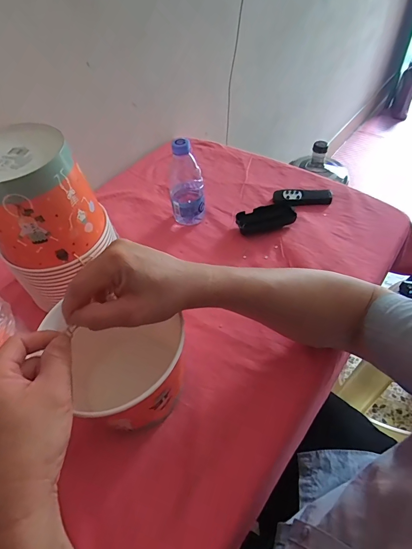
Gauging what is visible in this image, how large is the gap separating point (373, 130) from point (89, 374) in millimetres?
2331

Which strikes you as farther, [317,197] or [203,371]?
[317,197]

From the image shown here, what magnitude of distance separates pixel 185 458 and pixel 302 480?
0.895 ft

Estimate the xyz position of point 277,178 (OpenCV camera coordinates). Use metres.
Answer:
(0.155, -0.210, 0.734)

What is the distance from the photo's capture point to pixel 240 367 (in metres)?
0.476

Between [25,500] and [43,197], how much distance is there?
12.13 inches

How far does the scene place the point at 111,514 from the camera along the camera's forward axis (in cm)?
37.3

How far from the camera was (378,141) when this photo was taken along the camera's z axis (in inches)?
86.79

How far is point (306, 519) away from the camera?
41.3 centimetres

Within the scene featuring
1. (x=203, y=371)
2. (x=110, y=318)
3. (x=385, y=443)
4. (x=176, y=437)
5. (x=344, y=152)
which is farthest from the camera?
(x=344, y=152)

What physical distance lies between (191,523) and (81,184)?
439mm

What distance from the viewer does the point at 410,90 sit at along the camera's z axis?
2192mm

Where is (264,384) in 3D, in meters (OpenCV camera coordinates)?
(0.080, 0.150, 0.460)

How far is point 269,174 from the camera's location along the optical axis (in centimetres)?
74.0

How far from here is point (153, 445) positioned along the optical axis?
416 mm

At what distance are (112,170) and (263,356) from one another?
716 millimetres

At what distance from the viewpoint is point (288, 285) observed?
393mm

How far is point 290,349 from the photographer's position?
48.6 cm

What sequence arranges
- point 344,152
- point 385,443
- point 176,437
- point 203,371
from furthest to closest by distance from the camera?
point 344,152 > point 385,443 > point 203,371 > point 176,437

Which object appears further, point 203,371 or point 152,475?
point 203,371

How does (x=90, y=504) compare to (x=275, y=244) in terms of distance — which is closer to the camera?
(x=90, y=504)

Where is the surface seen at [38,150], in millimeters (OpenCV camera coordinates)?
(-210, -156, 424)

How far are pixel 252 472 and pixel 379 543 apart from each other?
0.512 feet
